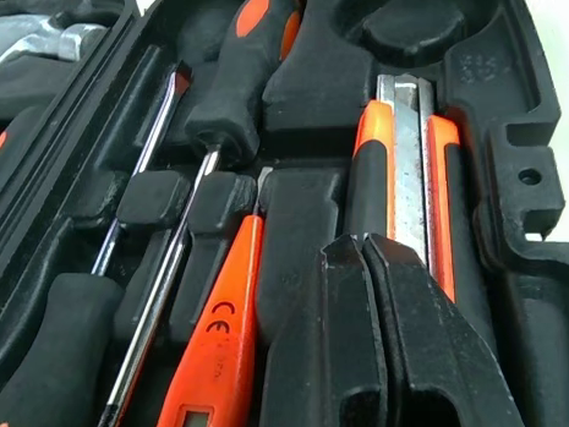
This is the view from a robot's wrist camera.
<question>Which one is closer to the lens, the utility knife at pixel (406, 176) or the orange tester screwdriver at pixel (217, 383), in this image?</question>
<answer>orange tester screwdriver</answer>
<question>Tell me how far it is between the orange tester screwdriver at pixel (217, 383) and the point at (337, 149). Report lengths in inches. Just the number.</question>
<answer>3.1</answer>
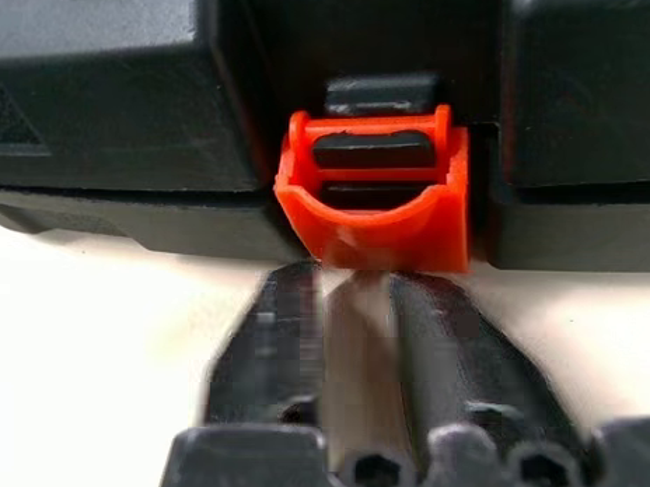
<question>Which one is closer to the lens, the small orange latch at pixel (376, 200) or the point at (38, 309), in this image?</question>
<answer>small orange latch at pixel (376, 200)</answer>
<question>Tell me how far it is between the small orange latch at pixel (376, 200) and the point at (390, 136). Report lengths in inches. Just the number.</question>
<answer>0.5</answer>
